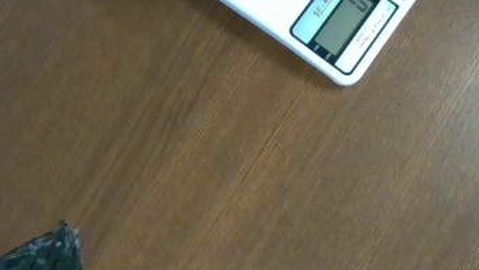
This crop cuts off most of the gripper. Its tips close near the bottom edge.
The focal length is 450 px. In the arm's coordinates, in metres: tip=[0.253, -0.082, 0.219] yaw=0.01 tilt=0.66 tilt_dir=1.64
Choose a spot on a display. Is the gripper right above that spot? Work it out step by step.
Display: pixel (337, 32)
Where the gripper would land: (305, 214)
Error right in the image ≈ 0.023 m
Error up in the image ≈ 0.131 m
Image right, in the arm's axes = (cos(yaw), sin(yaw)) = (cos(0.01), sin(0.01)) = (1.000, 0.010)
Image up, in the arm's axes = (-sin(yaw), cos(yaw)) = (-0.010, 1.000)
Move = error right × image right + error up × image up = 0.023 × (1.000, 0.010) + 0.131 × (-0.010, 1.000) = (0.022, 0.131) m
Goal = tip + move = (0.253, -0.082) + (0.022, 0.131) = (0.275, 0.049) m
Length of the move = √(0.022² + 0.131²) = 0.133 m
Lined up (within 0.02 m)? 0.133 ≥ 0.02, so no
